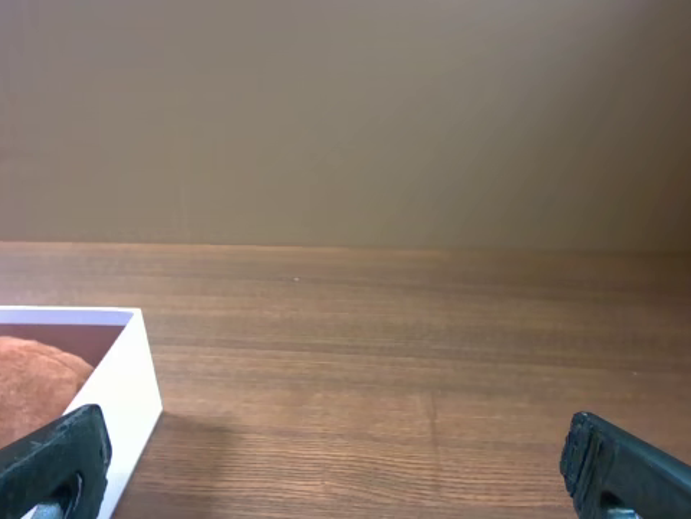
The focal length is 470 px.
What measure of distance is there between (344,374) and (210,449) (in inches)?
4.83

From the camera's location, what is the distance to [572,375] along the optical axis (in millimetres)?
396

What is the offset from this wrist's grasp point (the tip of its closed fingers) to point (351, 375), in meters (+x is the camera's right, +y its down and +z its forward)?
(0.006, 0.063, 0.298)

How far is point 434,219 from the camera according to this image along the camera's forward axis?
2.032ft

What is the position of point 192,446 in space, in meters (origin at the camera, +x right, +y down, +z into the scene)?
(-0.107, 0.130, 0.324)

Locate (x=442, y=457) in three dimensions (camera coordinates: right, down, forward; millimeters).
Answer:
(66, 135, 318)

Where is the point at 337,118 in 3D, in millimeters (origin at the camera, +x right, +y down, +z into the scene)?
(-10, -170, 563)

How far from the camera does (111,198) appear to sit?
61.5cm

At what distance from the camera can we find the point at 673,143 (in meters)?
0.569

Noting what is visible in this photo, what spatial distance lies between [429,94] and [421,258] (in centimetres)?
20.1

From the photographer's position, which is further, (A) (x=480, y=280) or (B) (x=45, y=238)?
(B) (x=45, y=238)

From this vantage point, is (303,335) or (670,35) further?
(670,35)

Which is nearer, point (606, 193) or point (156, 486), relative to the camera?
point (156, 486)

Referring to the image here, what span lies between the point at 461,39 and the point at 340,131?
171 millimetres

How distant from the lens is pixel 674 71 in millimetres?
531

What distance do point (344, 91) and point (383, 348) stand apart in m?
0.305

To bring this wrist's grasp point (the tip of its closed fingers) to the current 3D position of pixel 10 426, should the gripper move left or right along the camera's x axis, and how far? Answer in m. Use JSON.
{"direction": "left", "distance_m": 0.186}

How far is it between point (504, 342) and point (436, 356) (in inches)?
2.82

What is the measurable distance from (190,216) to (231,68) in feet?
0.655

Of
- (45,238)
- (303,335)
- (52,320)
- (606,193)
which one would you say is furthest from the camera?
(45,238)

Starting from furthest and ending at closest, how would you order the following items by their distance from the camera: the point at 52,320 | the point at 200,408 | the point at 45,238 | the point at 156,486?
1. the point at 45,238
2. the point at 200,408
3. the point at 52,320
4. the point at 156,486

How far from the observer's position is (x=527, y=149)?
1.885ft

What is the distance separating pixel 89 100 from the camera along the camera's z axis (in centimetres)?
55.9

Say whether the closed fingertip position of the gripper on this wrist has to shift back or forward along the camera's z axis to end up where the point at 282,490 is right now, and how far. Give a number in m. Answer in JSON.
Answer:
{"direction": "forward", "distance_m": 0.198}

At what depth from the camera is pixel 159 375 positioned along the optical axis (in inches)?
15.44

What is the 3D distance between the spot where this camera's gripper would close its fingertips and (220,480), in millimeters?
243

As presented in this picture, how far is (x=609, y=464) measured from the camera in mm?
79
